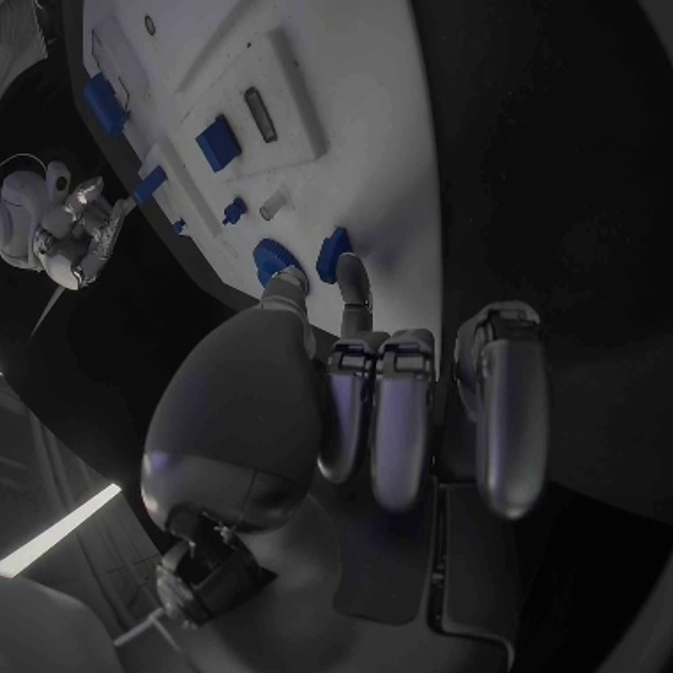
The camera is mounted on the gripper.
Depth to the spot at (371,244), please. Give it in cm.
It's roughly 13.3 cm from the lens.
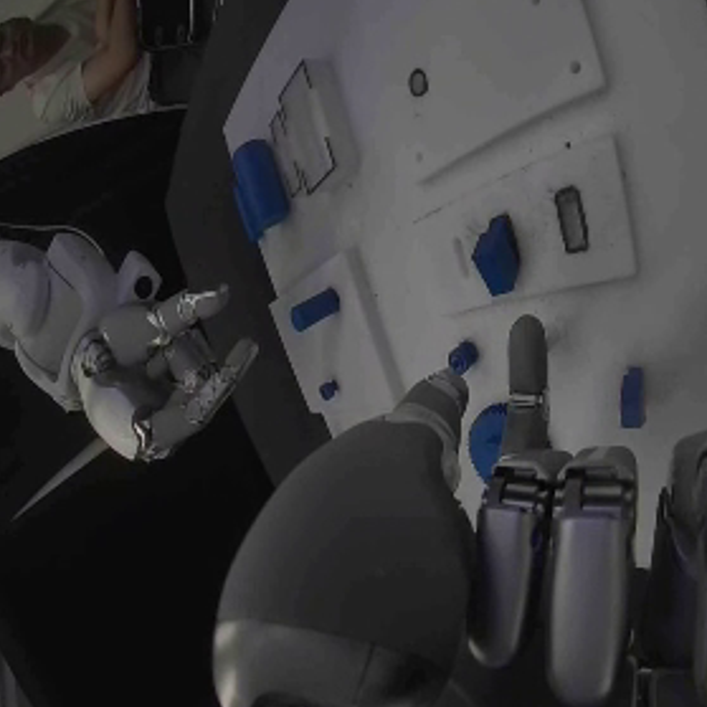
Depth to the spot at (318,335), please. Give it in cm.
It's roughly 28.8 cm from the lens.
